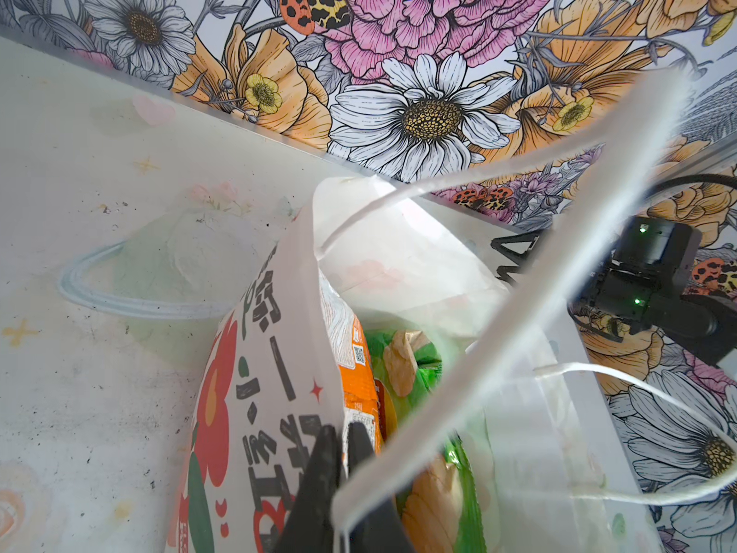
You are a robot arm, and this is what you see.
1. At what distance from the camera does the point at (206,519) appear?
14.3 cm
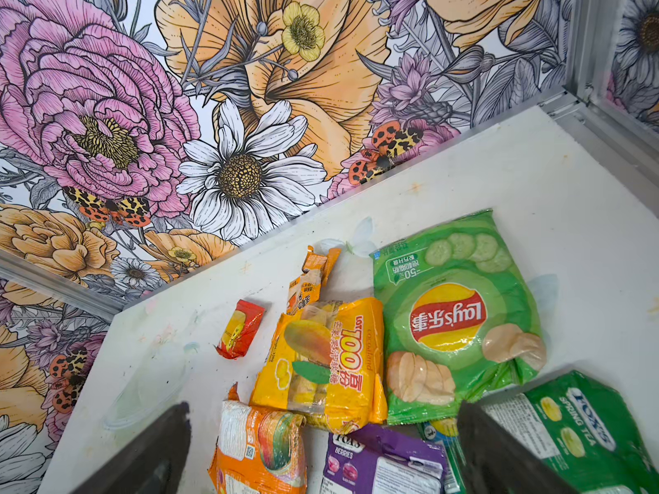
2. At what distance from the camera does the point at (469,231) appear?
36.0 cm
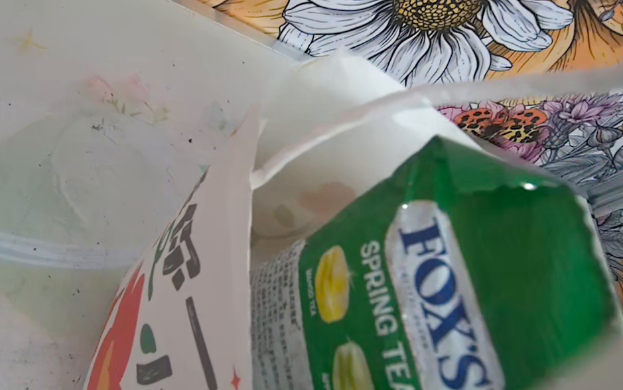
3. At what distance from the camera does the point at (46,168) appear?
34.1 cm
